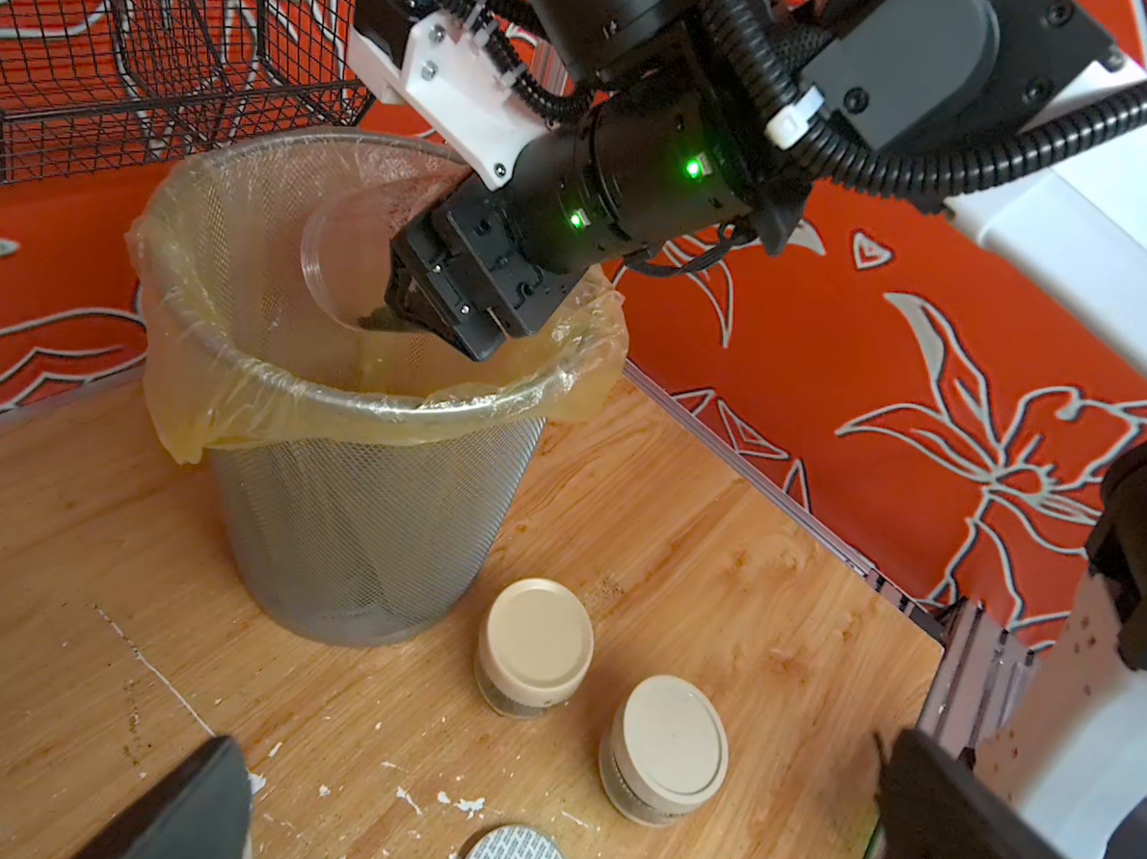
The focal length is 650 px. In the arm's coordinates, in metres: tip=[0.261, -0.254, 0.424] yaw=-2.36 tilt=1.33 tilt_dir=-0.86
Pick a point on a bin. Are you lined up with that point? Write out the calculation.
Bin: at (362, 501)
Where the gripper would land if lowered vertically: below the picture
Offset right in the picture ≈ -0.058 m
Offset up in the picture ≈ 0.207 m
Picture right, in the arm's axes = (cos(yaw), sin(yaw)) = (cos(-2.36), sin(-2.36)) = (-0.710, -0.704)
Picture up, in the arm's axes = (-sin(yaw), cos(yaw)) = (0.704, -0.710)
Move = offset right × picture right + offset up × picture up = -0.058 × (-0.710, -0.704) + 0.207 × (0.704, -0.710) = (0.187, -0.106) m
New position = tip + move = (0.261, -0.254) + (0.187, -0.106) = (0.448, -0.360) m
Length of the move = √(0.187² + (-0.106)²) = 0.215 m
Lined up (within 0.02 m)? 0.215 ≥ 0.02, so no
